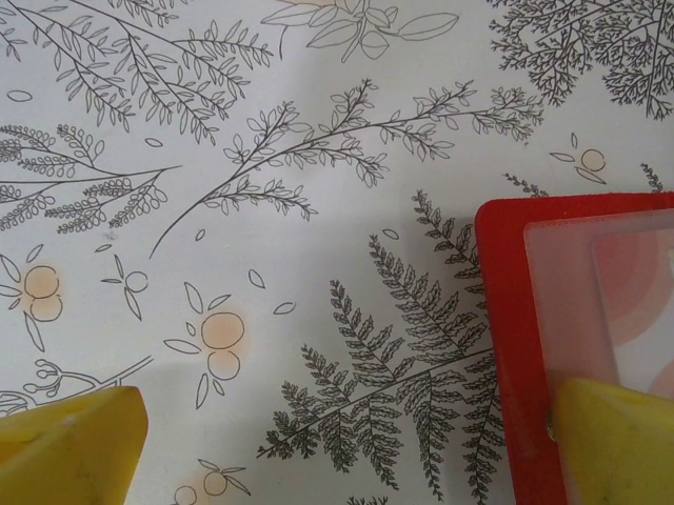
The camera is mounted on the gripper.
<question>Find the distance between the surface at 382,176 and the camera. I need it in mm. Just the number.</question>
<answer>128</answer>
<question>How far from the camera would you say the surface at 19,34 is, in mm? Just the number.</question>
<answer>134</answer>
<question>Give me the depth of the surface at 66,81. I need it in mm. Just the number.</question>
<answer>132</answer>
